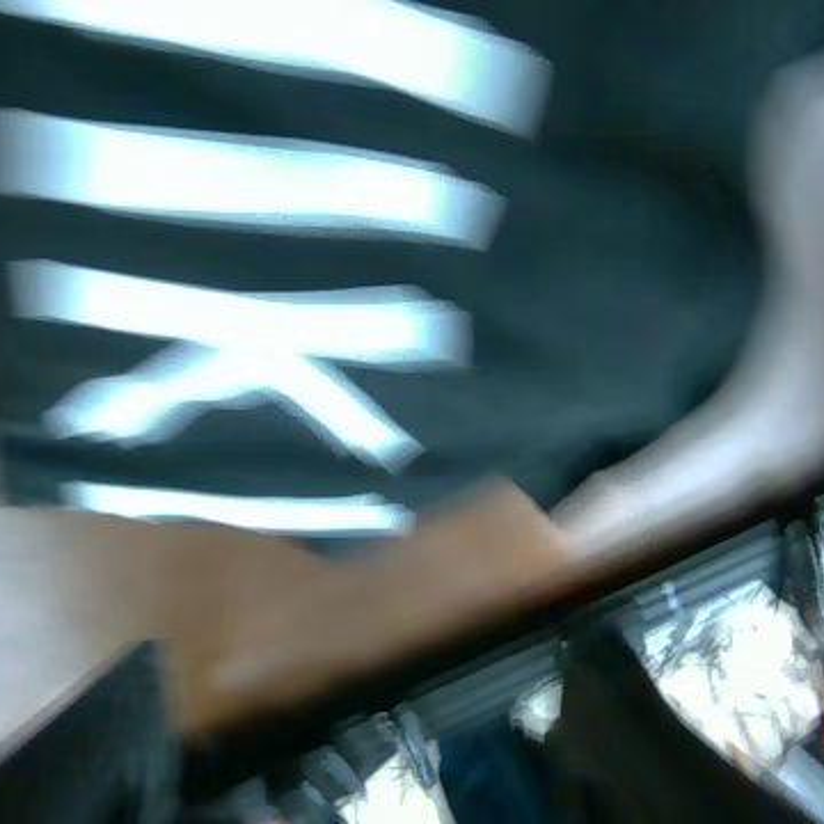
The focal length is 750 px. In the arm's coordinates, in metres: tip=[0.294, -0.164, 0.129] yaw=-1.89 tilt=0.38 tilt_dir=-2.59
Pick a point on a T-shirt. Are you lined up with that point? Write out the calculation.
T-shirt: pixel (362, 230)
Where the gripper would land: (214, 216)
Error right in the image ≈ 0.041 m
Error up in the image ≈ -0.010 m
Image right, in the arm's axes = (cos(yaw), sin(yaw)) = (cos(-1.89), sin(-1.89)) = (-0.314, -0.949)
Image up, in the arm's axes = (-sin(yaw), cos(yaw)) = (0.949, -0.314)
Move = error right × image right + error up × image up = 0.041 × (-0.314, -0.949) + (-0.010) × (0.949, -0.314) = (-0.022, -0.036) m
New position = tip + move = (0.294, -0.164) + (-0.022, -0.036) = (0.272, -0.200) m
Distance to move = √((-0.022)² + (-0.036)²) = 0.042 m
Lined up (within 0.02 m)? 0.042 ≥ 0.02, so no
